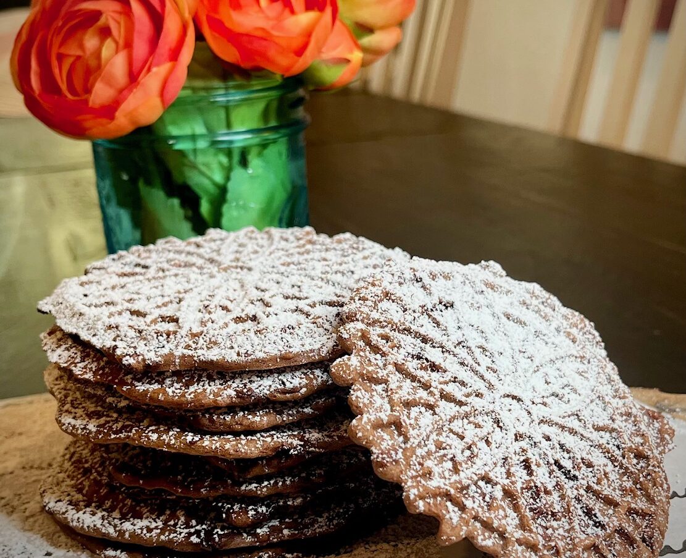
In the depth comparison of point x=594, y=270 and the glass mason jar vase near x=208, y=163, the closer one is the glass mason jar vase near x=208, y=163.
The range from the camera to point x=464, y=426 is 0.348 metres.
As the crow flies, point x=594, y=270 to the glass mason jar vase near x=208, y=163 is 0.218 metres.
From where the picture was taken, point x=491, y=344 is about 0.376 metres away.
